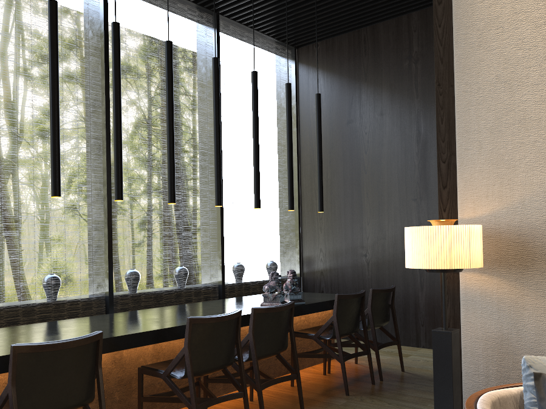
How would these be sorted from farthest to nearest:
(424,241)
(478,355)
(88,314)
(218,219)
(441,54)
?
(218,219)
(88,314)
(441,54)
(478,355)
(424,241)

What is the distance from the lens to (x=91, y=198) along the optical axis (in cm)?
499

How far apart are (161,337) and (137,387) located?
519 millimetres

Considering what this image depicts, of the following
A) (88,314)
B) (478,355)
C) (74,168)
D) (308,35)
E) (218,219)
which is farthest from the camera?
(74,168)

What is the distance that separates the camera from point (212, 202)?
244 inches

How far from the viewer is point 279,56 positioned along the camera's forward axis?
24.1 feet

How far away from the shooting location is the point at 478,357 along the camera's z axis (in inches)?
112

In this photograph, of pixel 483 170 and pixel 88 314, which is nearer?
pixel 483 170

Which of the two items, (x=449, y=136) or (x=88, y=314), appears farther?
(x=88, y=314)

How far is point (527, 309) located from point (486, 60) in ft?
4.33

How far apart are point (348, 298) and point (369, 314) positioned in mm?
511

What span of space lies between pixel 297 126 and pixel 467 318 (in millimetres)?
4923

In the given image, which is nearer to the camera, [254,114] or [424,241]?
[424,241]

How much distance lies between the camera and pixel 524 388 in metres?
2.27

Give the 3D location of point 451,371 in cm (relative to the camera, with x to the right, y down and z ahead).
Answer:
(88, 83, 262)

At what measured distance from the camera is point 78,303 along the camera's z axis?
4.81m

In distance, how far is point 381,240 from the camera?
21.6ft

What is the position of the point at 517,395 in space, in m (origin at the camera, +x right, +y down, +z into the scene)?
(1.07, 0.84, 2.32)

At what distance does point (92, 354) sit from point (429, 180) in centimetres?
460

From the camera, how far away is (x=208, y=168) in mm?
6189

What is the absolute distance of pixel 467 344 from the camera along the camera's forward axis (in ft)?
9.46

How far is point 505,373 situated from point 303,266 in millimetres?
4623

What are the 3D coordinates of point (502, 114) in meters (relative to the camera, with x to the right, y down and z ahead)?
(1.19, -0.47, 2.84)
